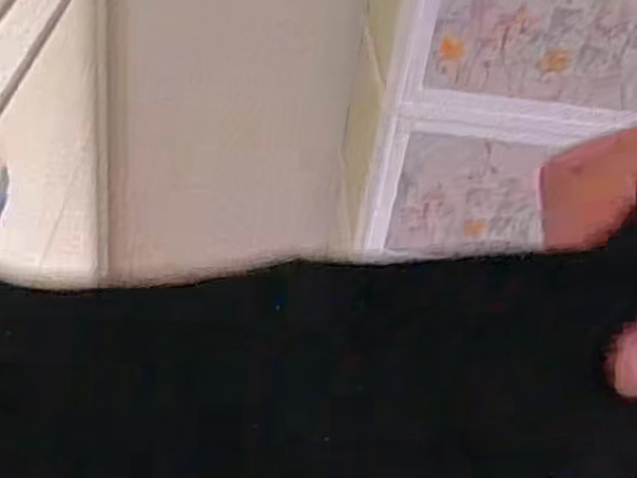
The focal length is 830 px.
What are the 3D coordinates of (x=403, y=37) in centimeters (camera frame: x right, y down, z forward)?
(10.9, -26.8, 111.1)

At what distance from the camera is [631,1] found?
1.08 metres

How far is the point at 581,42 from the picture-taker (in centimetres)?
110.8

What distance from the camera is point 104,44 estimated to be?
130.4cm

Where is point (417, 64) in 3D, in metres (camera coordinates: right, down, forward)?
(0.128, -0.232, 1.111)

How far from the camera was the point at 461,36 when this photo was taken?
1.10m

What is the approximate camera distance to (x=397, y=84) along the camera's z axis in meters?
1.14

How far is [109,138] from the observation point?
1.39 m

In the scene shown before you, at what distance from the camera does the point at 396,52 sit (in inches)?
44.74

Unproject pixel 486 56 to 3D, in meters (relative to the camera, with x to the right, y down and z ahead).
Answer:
(0.218, -0.242, 1.113)

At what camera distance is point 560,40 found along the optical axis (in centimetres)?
110.7

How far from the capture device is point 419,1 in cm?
105.6
